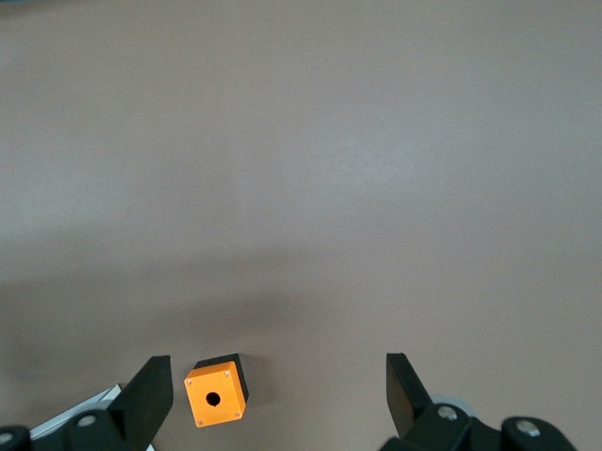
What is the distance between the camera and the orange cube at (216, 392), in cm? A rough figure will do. I'd estimate 55 cm.
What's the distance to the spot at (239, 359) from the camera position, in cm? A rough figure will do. That's 60 cm.
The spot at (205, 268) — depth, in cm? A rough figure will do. 59 cm.
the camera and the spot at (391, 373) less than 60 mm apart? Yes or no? No.
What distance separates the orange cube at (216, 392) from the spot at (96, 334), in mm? 230 mm
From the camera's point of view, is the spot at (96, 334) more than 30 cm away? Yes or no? Yes.
